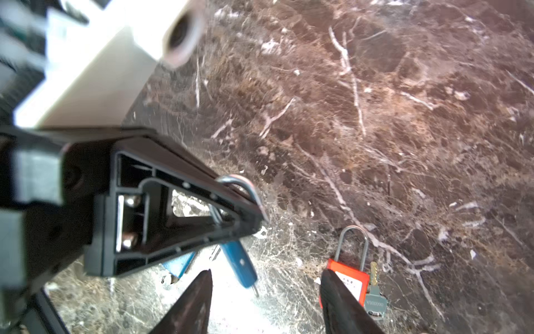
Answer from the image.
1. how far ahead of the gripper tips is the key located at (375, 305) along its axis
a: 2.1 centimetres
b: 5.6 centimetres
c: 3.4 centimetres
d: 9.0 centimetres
b
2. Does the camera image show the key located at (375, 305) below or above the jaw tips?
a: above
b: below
b
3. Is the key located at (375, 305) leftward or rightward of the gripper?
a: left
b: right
b
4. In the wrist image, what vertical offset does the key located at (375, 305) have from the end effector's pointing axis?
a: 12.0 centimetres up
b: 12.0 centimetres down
b
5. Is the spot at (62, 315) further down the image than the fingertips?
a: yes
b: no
a
